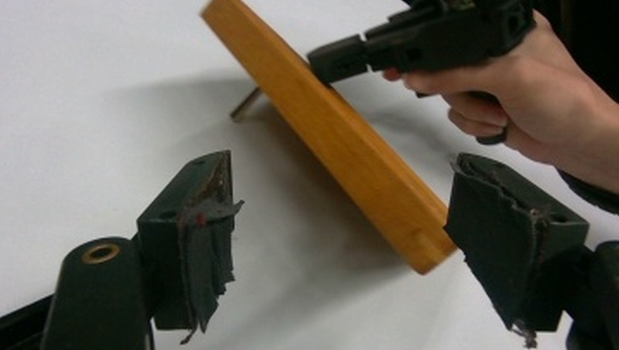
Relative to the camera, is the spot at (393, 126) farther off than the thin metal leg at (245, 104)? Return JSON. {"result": true}
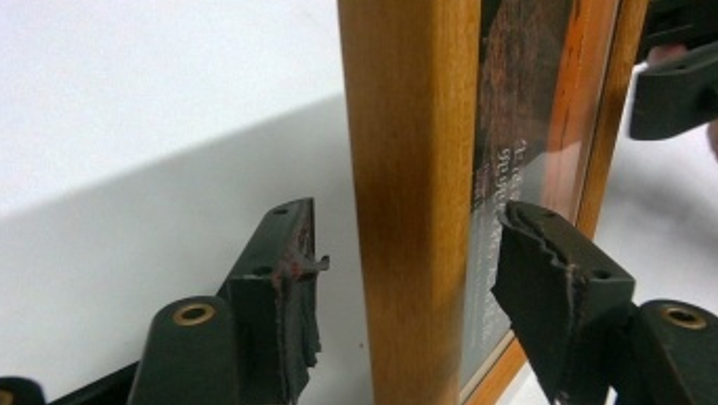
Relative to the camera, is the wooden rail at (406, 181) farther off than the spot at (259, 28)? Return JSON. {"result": false}
